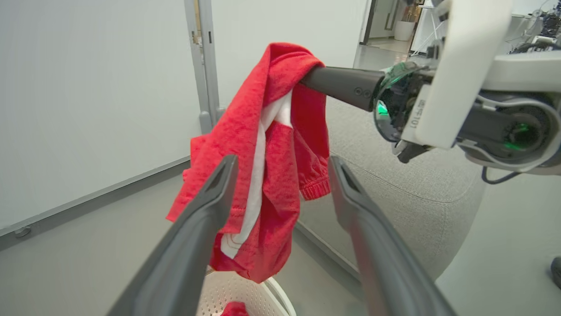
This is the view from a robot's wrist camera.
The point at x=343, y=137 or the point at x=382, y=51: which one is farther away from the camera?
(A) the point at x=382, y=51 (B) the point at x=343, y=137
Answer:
A
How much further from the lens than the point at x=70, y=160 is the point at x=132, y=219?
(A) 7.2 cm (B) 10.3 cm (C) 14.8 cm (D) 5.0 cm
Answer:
B
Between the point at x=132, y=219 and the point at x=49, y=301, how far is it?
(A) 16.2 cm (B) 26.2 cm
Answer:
B
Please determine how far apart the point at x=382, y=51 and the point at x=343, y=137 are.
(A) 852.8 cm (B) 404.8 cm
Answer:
B
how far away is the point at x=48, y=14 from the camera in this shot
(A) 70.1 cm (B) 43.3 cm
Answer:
B
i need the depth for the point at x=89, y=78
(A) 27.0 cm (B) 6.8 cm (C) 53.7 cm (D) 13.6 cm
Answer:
C
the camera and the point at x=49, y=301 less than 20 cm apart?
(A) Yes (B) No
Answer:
B
